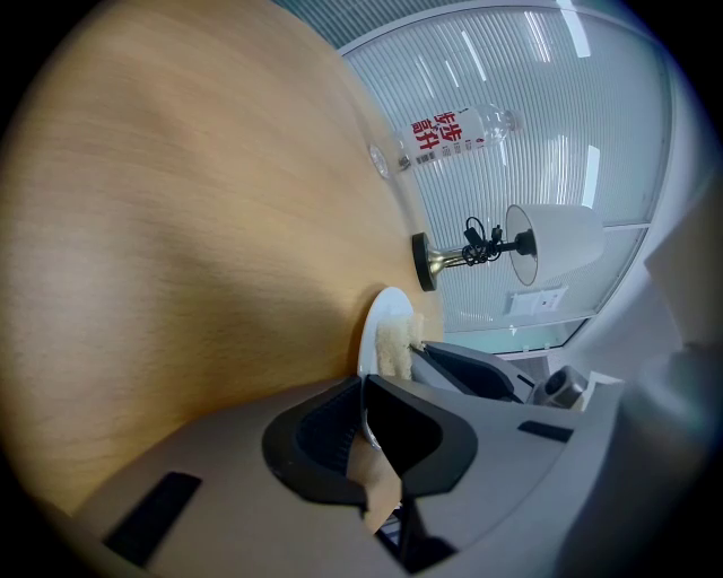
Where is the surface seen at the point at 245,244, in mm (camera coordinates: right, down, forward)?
(-48, -19, 62)

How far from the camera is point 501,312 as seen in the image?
1.231 metres

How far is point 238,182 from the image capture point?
0.195 ft

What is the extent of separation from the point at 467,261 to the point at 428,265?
0.284 feet

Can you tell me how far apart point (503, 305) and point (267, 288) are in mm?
1636

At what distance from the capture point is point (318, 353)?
0.293 feet

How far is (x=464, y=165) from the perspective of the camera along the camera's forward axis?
0.579m

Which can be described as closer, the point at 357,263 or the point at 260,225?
the point at 260,225

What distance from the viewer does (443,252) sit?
13.23 inches

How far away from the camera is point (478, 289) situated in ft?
3.708

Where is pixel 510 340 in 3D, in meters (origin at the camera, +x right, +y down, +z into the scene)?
(1.685, 0.571, 1.536)

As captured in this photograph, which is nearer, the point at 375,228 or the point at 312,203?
the point at 312,203

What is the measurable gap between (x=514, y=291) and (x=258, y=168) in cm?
153.5

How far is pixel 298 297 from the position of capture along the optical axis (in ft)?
0.274

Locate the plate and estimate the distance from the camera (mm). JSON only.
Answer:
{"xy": [369, 334], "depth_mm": 121}

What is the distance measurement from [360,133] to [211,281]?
280mm

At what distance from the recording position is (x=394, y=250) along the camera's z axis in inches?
9.00

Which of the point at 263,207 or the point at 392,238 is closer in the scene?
the point at 263,207
